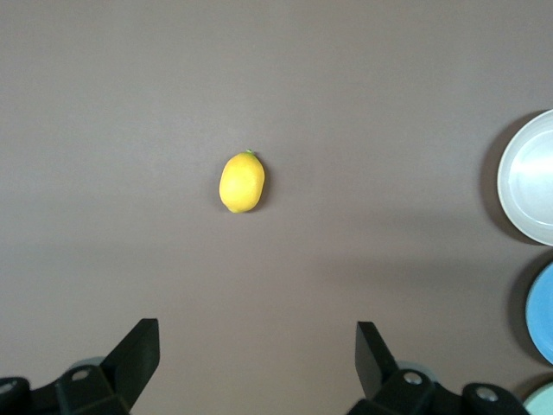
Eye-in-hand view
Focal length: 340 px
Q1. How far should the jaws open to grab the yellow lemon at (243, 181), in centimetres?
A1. Somewhere near 6cm.

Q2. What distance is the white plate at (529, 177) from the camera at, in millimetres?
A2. Approximately 481mm.

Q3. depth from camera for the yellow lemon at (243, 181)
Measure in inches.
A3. Maybe 18in.

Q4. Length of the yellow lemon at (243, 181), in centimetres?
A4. 9cm end to end.

